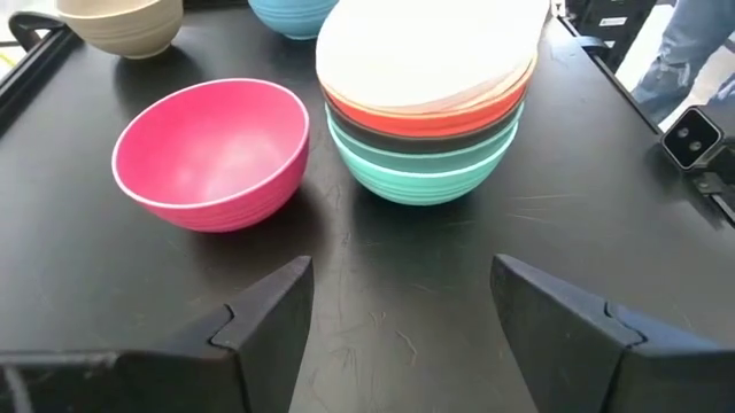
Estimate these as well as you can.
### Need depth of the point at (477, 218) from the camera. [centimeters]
That's 31.8 centimeters.

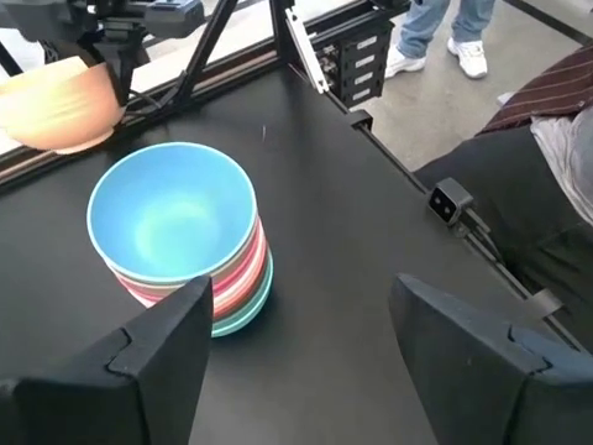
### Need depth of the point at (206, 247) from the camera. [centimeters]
That's 41.0 centimeters.

